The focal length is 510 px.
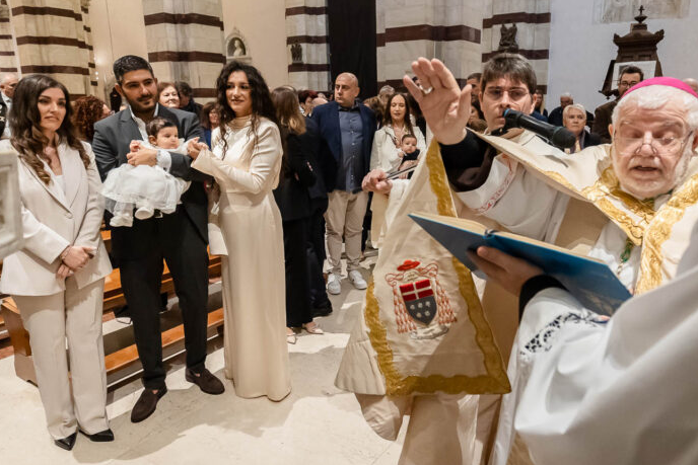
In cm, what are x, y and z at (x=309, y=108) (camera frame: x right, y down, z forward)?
(-56, -178, 739)

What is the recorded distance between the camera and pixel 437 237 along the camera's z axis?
1.21 meters

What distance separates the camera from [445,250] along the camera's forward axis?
1806 mm

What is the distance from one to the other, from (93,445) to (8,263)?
1082 mm

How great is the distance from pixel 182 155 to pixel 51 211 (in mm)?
699

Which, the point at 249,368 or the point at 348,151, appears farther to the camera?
the point at 348,151

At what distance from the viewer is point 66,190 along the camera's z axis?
102 inches

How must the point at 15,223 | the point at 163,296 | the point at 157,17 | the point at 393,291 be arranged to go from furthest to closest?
the point at 157,17 > the point at 163,296 > the point at 393,291 > the point at 15,223

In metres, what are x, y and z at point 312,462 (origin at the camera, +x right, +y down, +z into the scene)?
(-0.19, 1.19, 2.63)

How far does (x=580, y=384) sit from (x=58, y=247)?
245 cm

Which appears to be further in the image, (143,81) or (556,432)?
(143,81)

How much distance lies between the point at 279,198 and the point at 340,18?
27.4ft

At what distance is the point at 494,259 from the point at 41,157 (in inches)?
92.8

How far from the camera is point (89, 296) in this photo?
2.71 m

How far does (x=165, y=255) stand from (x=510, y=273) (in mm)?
2482

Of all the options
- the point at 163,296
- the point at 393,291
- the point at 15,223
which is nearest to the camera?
the point at 15,223

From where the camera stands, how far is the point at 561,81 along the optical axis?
10148 millimetres

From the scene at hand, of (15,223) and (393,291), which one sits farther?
(393,291)

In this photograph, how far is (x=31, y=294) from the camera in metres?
2.47

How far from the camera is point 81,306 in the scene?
2692 millimetres

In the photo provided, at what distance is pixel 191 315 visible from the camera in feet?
10.7

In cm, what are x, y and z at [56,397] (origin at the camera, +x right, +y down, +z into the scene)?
(-156, 88, 272)

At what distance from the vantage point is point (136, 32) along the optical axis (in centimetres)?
1520
